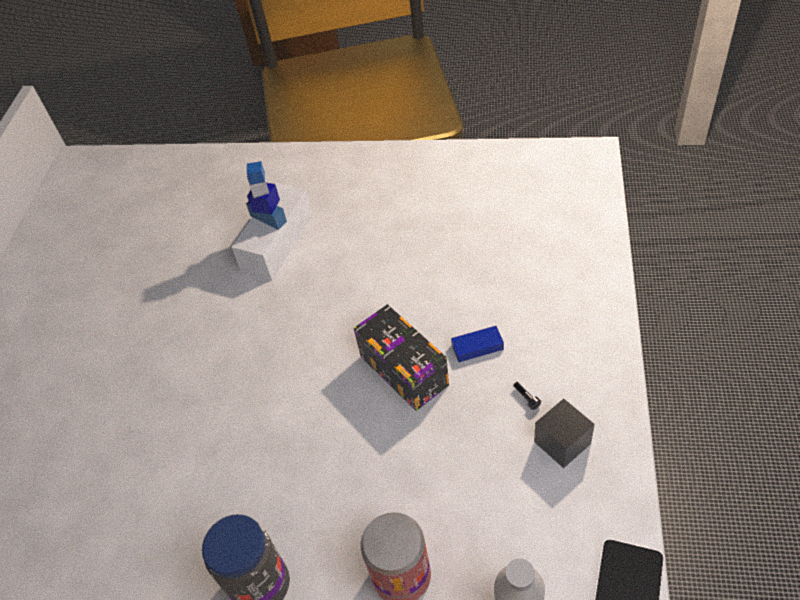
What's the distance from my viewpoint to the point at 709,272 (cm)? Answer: 203.3 centimetres
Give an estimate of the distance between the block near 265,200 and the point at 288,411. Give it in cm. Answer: 34.1 centimetres
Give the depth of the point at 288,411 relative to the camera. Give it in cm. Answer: 115.6 centimetres
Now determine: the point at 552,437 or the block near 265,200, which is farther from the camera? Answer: The block near 265,200
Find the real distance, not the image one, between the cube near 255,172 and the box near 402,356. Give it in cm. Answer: 37.7 centimetres
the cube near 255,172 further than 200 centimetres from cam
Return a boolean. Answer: False
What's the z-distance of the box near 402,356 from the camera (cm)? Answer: 110.5 centimetres
